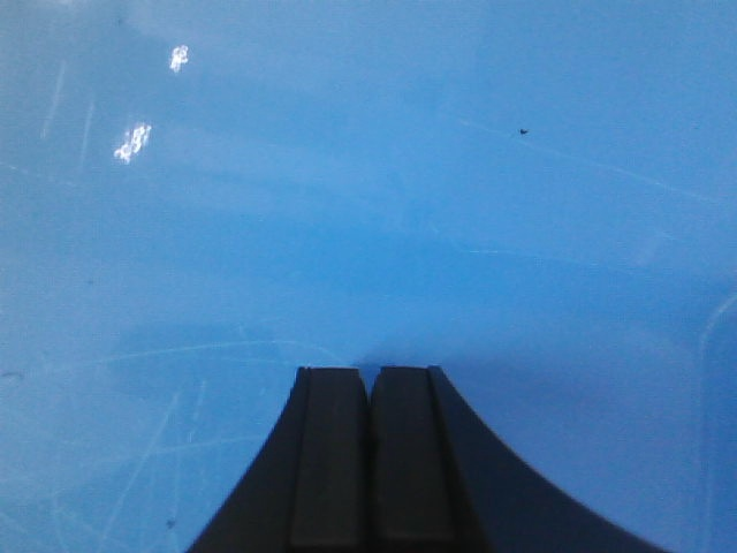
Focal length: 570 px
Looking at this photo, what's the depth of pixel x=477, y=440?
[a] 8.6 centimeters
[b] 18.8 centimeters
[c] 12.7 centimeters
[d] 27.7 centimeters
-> a
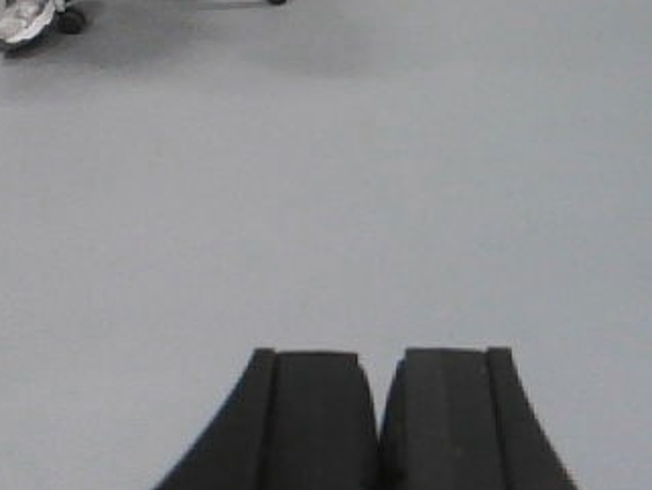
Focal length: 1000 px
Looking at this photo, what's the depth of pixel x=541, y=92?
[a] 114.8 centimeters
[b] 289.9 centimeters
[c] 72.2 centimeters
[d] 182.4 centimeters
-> d
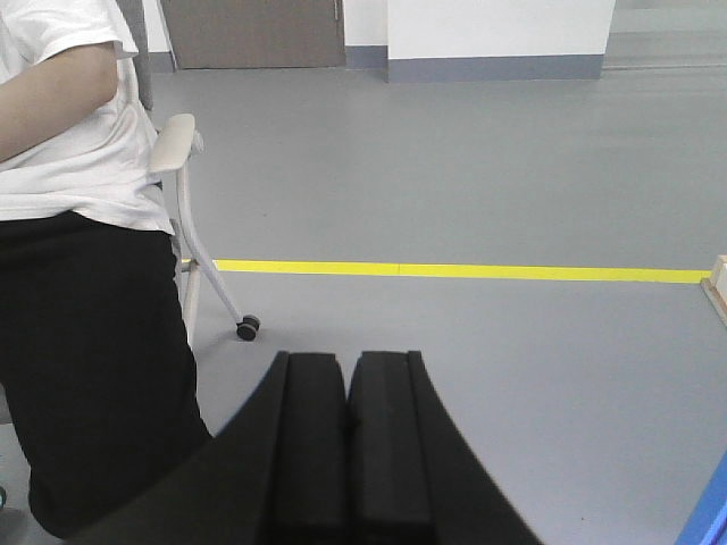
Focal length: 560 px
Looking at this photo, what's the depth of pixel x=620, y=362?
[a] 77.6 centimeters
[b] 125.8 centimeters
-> b
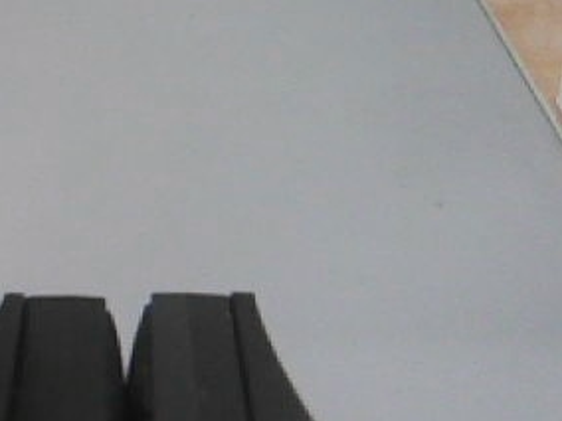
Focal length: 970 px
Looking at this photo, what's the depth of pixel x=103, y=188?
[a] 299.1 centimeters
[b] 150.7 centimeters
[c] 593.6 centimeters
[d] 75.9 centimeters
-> b
